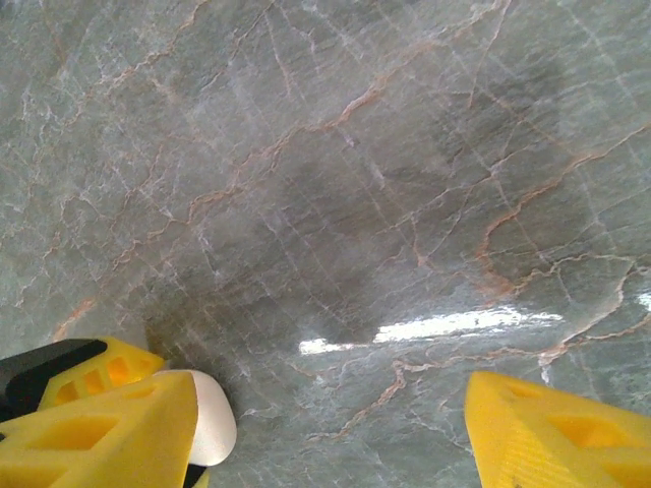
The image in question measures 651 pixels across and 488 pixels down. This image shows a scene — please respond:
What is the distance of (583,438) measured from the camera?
7.2cm

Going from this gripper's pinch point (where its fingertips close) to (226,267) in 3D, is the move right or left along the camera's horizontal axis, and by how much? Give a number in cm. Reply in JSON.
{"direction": "left", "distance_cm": 4.2}

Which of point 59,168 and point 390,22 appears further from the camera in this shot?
point 59,168

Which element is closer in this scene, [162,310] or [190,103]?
[190,103]

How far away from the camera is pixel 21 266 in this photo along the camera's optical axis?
0.211 metres

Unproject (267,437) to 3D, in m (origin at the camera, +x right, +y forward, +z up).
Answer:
(-0.029, 0.181, -0.090)

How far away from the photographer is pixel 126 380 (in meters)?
0.166

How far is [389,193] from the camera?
0.126 m

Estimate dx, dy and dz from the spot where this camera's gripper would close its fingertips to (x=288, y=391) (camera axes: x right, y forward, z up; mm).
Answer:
(-18, 74, -29)

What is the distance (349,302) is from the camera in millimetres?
143

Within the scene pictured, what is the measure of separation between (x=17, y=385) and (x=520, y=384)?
0.492ft

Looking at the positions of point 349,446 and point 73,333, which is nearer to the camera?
point 349,446

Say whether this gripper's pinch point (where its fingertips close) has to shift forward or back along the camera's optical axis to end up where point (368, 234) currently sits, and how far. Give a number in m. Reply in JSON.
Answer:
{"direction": "forward", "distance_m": 0.039}

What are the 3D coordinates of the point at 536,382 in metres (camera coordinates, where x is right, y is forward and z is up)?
(0.066, 0.127, -0.046)

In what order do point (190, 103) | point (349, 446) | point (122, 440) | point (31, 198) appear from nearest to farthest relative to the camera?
point (122, 440), point (190, 103), point (349, 446), point (31, 198)

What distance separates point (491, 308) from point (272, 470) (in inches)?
5.19

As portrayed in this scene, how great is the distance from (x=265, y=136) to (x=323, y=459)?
0.448 ft

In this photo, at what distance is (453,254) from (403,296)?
0.023m

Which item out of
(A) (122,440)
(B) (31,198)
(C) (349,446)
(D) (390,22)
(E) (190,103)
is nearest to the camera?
(A) (122,440)

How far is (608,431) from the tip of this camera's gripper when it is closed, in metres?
0.054

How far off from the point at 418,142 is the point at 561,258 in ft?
0.174

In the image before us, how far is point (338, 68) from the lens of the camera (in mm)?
120

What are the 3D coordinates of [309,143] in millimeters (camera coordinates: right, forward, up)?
(-7, 131, 32)

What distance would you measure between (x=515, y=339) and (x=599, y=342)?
23mm

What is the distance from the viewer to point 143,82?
0.147 metres

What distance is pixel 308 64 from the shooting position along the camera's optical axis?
0.123m

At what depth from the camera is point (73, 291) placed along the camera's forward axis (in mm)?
201
